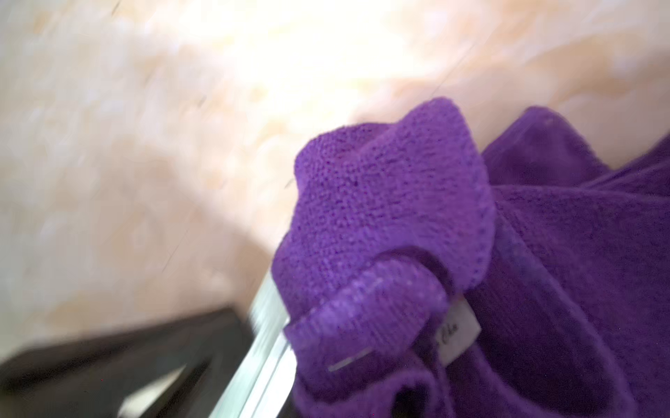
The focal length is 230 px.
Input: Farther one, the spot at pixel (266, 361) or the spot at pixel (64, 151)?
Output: the spot at pixel (64, 151)
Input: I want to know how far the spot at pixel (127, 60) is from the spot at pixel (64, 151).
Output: approximately 7.5 cm
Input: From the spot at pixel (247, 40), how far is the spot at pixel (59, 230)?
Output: approximately 17.7 cm
